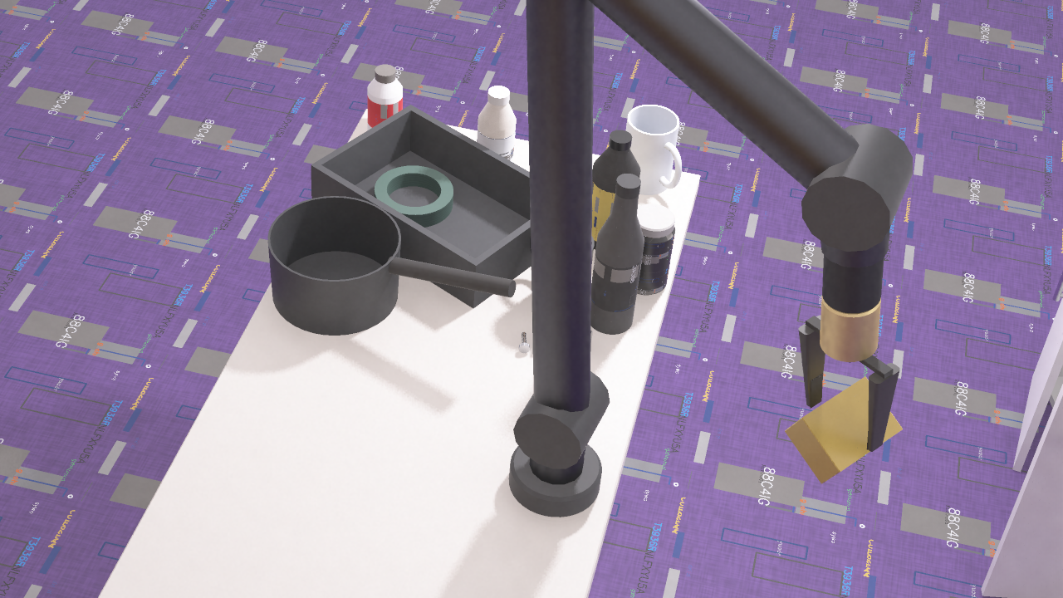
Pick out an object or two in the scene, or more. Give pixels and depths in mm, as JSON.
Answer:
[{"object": "pot", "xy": [348, 252], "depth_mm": 2255}, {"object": "jar", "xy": [655, 247], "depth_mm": 2174}]

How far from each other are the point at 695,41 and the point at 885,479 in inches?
61.71

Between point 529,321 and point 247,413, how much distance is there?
0.393 meters

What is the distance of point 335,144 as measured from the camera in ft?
11.427

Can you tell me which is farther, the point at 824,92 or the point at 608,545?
the point at 824,92

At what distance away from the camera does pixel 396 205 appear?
2.301m

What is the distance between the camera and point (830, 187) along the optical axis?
1494mm

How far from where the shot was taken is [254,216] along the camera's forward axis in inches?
129.59

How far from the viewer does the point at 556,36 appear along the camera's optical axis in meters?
1.542

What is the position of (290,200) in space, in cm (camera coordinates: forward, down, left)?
(333.5, -19.7, 48.2)

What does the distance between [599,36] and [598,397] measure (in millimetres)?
2091

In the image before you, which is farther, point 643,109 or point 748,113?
point 643,109

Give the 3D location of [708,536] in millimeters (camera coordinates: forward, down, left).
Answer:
(2762, 393, -294)

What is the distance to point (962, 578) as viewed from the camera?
2731 mm

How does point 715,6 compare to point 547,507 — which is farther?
point 715,6

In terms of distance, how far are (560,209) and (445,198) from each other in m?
0.668

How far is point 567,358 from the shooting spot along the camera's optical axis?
1800 millimetres

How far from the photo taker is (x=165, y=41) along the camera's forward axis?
371.8 centimetres
